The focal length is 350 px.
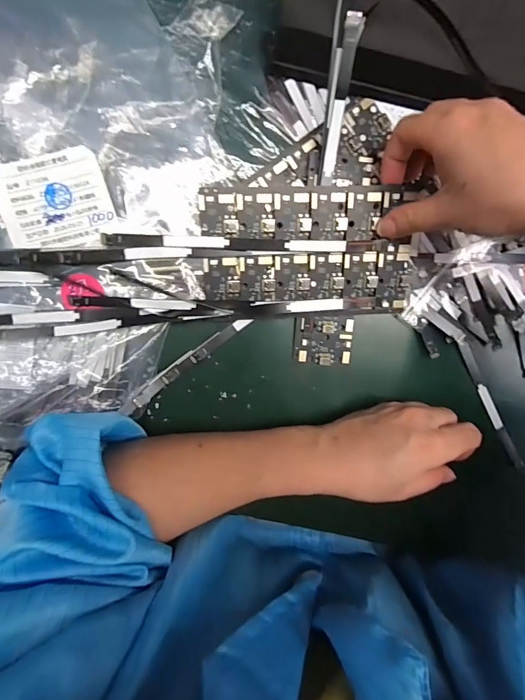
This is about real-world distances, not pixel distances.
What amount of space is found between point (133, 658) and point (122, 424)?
0.344 ft

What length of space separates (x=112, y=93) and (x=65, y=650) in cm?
26.4

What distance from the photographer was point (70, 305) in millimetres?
208

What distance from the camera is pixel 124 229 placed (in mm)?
208

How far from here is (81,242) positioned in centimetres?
20.7

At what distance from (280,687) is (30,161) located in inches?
11.36

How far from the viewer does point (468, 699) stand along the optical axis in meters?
0.152

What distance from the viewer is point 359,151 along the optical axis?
22.5cm

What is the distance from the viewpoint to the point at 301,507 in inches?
13.52

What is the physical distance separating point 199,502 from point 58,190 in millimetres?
196

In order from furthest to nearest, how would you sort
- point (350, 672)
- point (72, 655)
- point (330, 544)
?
1. point (330, 544)
2. point (350, 672)
3. point (72, 655)

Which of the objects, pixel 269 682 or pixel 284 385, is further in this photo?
pixel 284 385

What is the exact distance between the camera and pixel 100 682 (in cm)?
13.0

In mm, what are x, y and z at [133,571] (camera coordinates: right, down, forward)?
(-63, 109, 173)

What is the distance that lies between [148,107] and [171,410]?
0.185 m

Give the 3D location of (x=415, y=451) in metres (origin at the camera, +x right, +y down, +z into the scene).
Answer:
(0.087, 0.058, 0.200)

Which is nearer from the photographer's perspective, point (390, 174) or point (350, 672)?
point (350, 672)

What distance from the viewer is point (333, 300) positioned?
0.750 ft

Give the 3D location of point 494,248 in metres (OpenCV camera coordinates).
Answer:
(0.157, -0.068, 0.239)

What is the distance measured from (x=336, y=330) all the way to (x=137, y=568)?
0.179m

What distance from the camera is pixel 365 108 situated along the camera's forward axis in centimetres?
22.3

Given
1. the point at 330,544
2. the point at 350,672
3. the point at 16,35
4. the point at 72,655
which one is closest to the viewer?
the point at 72,655

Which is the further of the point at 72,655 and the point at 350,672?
the point at 350,672
